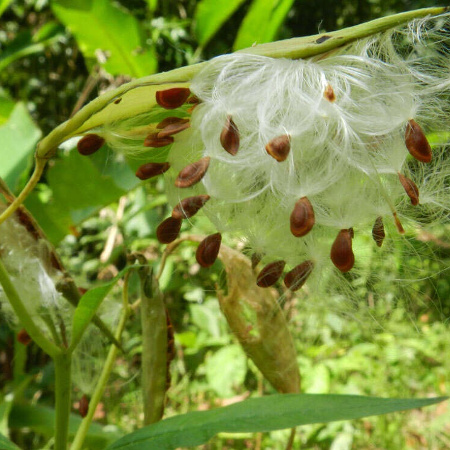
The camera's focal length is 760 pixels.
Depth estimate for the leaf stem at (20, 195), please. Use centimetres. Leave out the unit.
10.2
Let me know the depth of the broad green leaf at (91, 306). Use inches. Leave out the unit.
4.3
